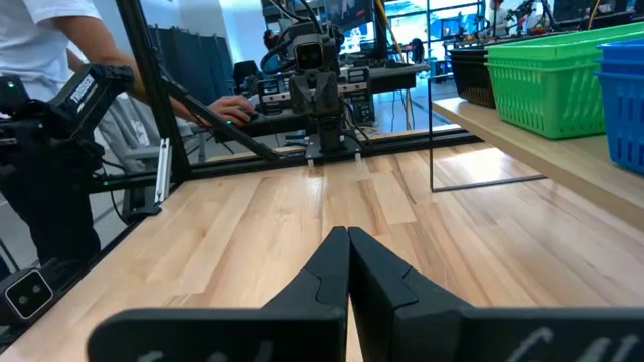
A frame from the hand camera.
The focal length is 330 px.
Based on this photo, what's the distance between the surface at <627, 207> and the surface at <537, 317>? A rough figure will do.
7 inches
Based on this photo, what's the distance between the surface at <65, 326> and the surface at <98, 172>? A rough figure will do.
23 inches
Based on this photo, what's the distance between the surface at <574, 273> and the surface at <201, 53>? A rough figure will do.
181 inches
Estimate how far from the lens the surface at <574, 273> is. A rough figure will do.
13 inches
Which one is deeper in the image, the surface at <201, 53> or the surface at <65, 326>?
The surface at <201, 53>
Which has the larger depth value, the surface at <127, 303> or the surface at <627, 207>?
The surface at <127, 303>
How far away does the surface at <98, 172> sit from the point where this was shot? A rough figure will do.
33 inches
